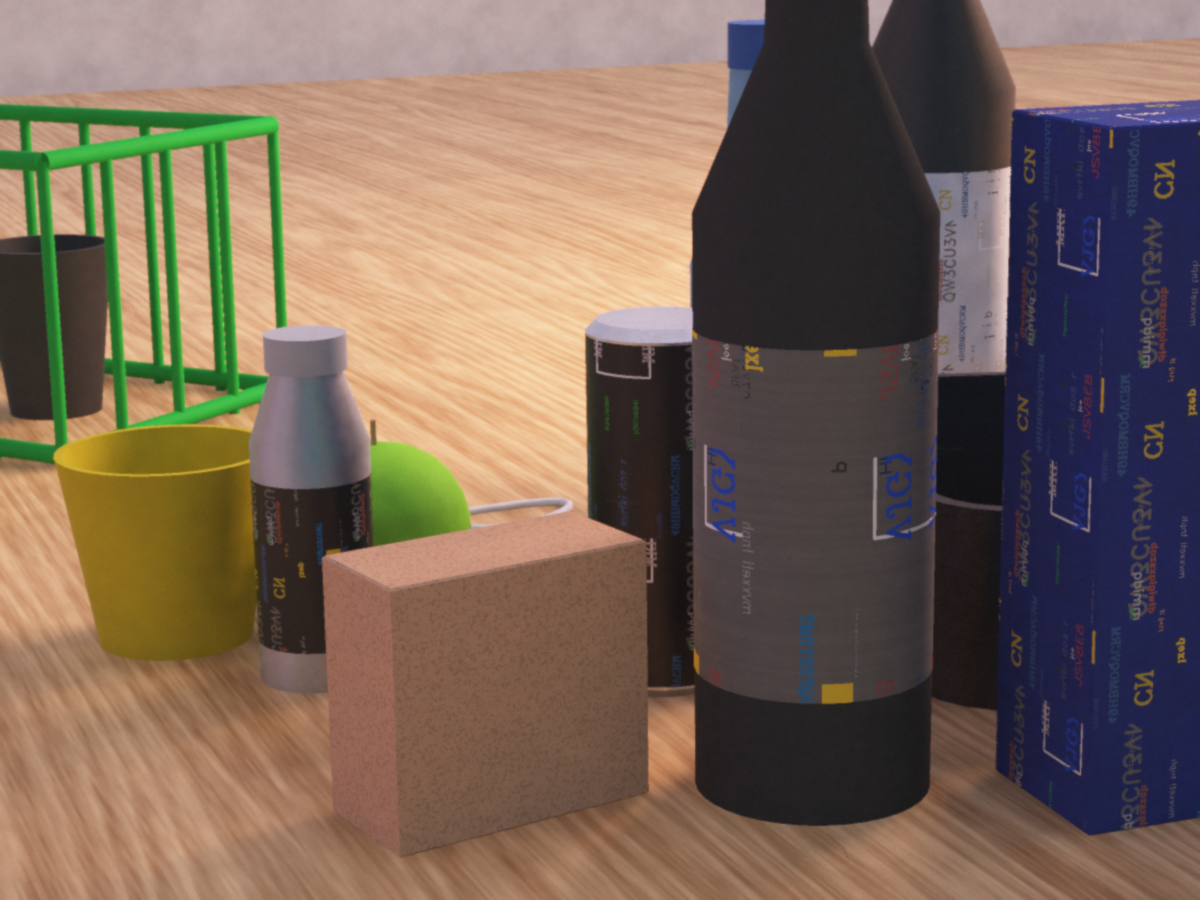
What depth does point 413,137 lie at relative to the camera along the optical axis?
268.1cm

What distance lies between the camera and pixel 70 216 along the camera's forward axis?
6.894ft

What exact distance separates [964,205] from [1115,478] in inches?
16.67

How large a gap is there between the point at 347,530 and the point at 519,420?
440 mm

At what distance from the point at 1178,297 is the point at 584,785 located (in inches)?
9.30

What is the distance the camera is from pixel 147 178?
1.378 metres

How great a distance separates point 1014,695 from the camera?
77.0 cm

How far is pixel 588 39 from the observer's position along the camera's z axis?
11.696 feet

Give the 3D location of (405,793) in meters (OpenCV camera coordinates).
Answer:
(-0.058, 0.103, 0.721)

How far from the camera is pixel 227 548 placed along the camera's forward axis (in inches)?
35.59

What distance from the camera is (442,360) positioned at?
57.49 inches

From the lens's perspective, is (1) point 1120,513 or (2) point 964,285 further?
(2) point 964,285

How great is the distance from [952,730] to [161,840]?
0.887ft

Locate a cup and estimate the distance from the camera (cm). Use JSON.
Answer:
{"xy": [31, 324], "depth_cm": 129.7}

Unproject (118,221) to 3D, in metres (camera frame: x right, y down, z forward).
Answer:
(-0.414, -0.196, 2.067)

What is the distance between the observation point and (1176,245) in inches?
27.47

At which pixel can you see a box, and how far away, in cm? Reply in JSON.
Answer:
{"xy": [486, 679], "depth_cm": 73.0}

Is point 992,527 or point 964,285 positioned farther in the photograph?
point 964,285

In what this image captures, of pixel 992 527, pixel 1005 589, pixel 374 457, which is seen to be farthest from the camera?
pixel 374 457
